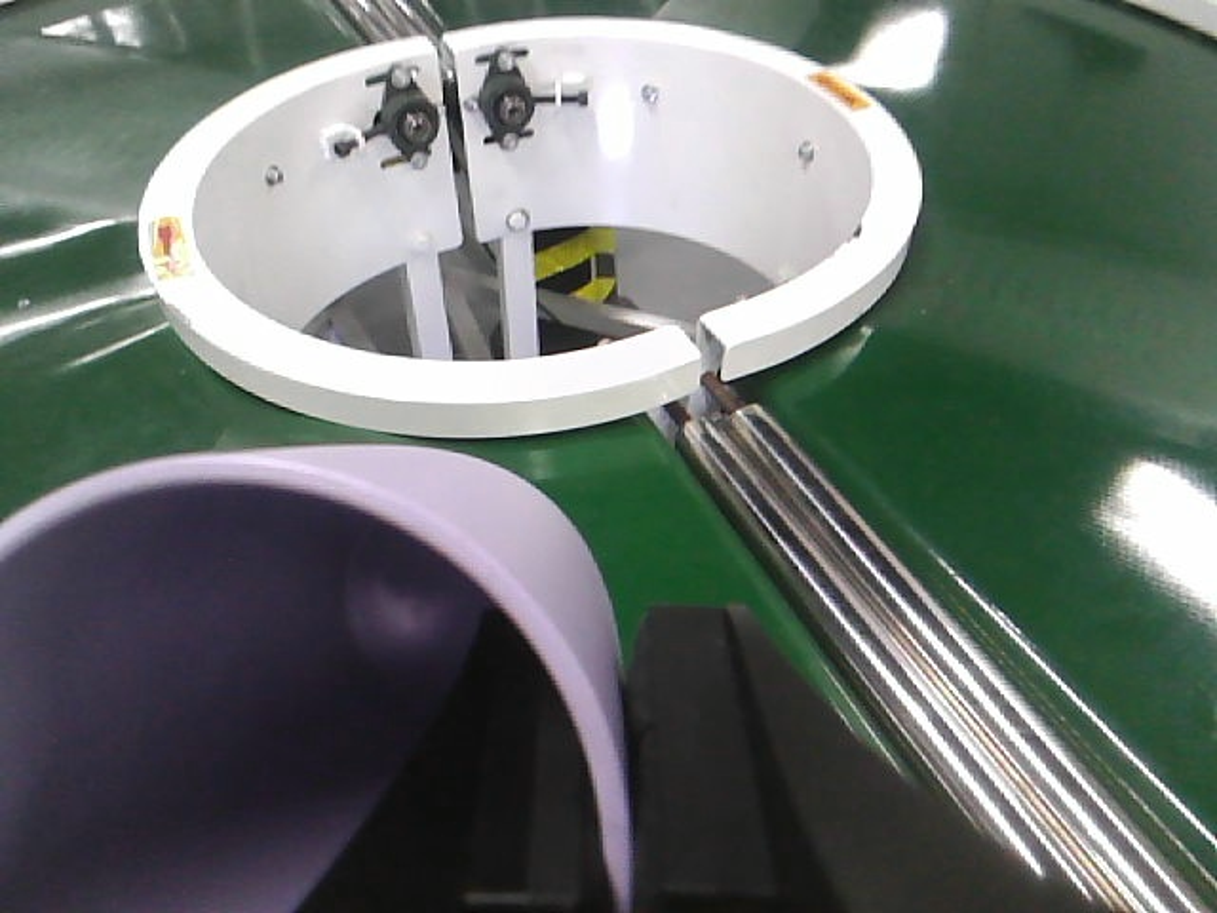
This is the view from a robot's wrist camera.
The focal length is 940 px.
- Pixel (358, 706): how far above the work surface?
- 27.5 cm.
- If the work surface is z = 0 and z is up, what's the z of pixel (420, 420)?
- 2.0 cm.
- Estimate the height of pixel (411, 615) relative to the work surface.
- 28.4 cm.
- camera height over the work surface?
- 43.9 cm.
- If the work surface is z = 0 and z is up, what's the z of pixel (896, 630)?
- 0.0 cm.
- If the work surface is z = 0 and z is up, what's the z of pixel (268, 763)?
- 28.4 cm.
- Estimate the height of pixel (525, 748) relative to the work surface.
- 35.3 cm.
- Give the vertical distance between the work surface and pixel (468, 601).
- 28.5 cm.
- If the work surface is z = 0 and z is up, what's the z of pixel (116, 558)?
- 33.6 cm.
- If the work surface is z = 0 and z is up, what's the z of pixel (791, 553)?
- 0.0 cm.
